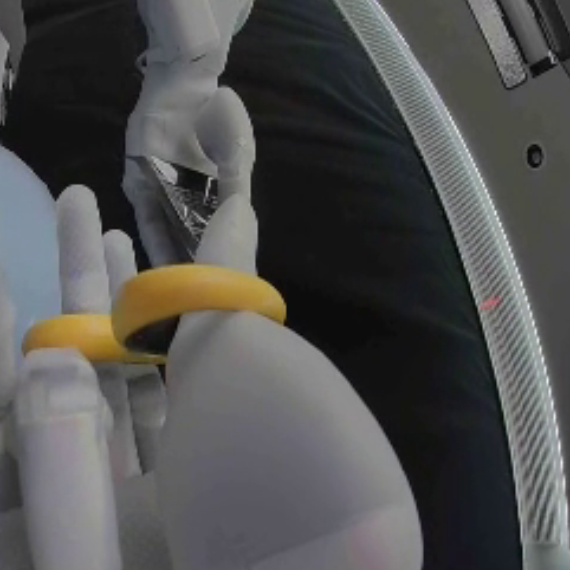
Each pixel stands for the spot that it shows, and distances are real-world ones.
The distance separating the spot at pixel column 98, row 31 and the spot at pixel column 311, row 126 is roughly 34.5 inches.
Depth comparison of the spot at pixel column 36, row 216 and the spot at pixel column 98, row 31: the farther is the spot at pixel column 98, row 31.
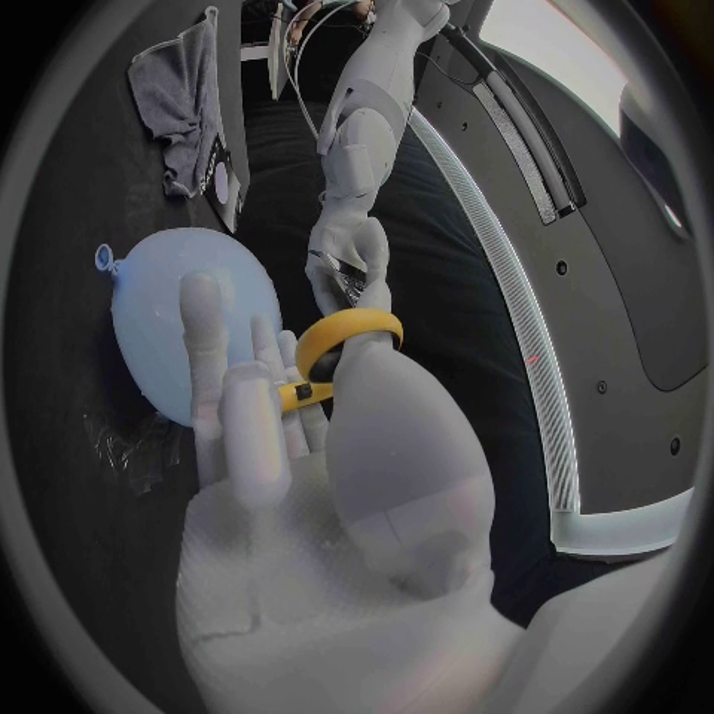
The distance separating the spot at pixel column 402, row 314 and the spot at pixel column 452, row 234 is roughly 33.8 inches.
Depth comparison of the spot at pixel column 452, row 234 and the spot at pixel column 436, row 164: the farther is the spot at pixel column 436, row 164.
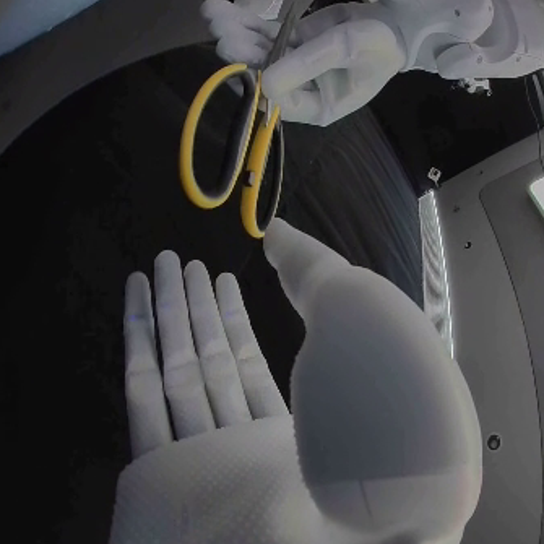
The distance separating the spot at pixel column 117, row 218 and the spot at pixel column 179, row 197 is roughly 6.2 inches.
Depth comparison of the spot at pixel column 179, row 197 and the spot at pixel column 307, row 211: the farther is the spot at pixel column 307, row 211.
